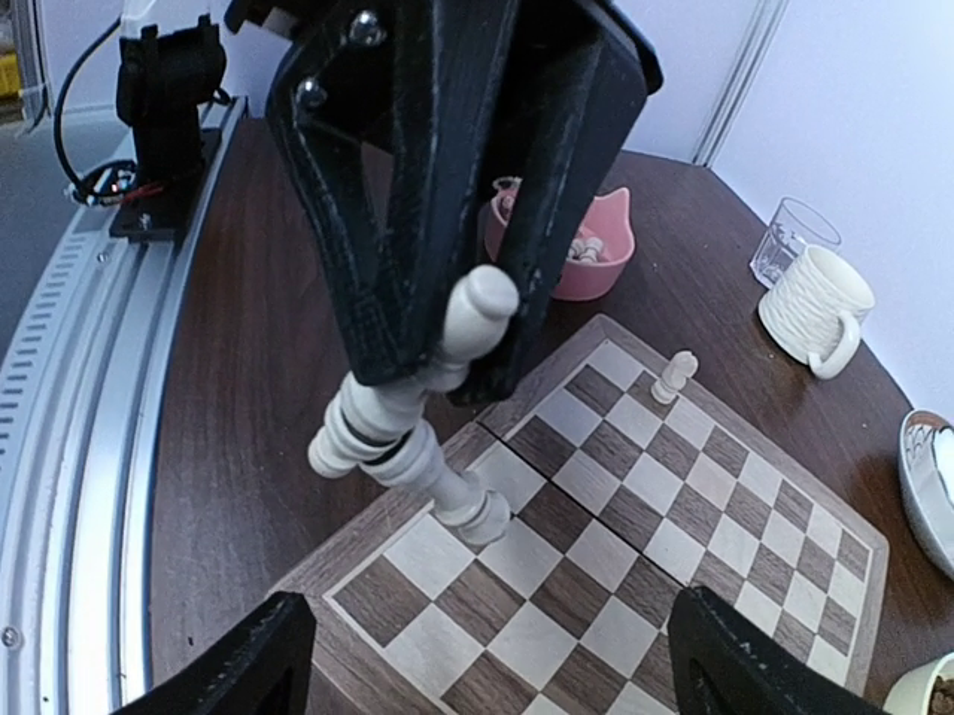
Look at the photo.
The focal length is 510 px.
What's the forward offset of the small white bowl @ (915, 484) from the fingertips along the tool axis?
Approx. 18 cm.
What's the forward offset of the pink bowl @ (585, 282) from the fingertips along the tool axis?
Approx. 31 cm.
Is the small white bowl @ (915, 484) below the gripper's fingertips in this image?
No.
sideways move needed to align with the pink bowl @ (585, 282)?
Right by 7 cm.
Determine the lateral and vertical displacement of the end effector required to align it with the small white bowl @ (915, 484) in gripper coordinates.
Right by 37 cm and down by 14 cm.
